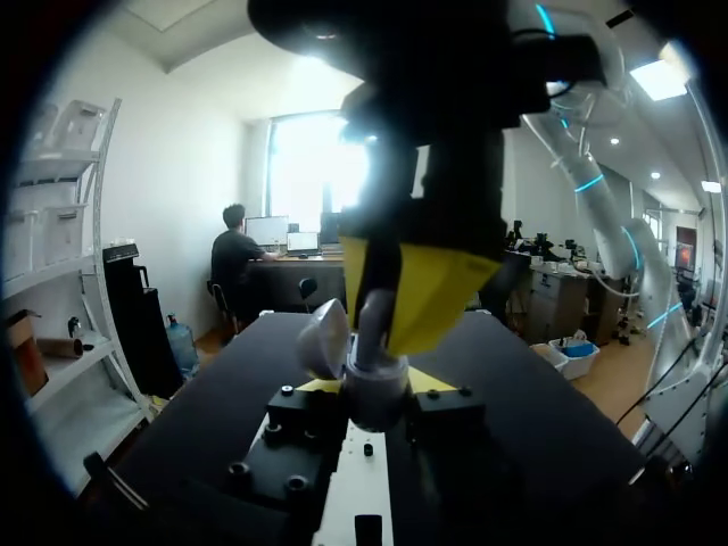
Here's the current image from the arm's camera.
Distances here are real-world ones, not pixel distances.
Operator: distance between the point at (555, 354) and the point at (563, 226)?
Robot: Approx. 2.43 m.
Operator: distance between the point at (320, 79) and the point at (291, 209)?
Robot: Approx. 1.59 m.
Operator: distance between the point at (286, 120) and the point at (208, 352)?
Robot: Approx. 2.82 m.
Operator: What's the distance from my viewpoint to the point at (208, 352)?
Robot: Approx. 1.63 m.
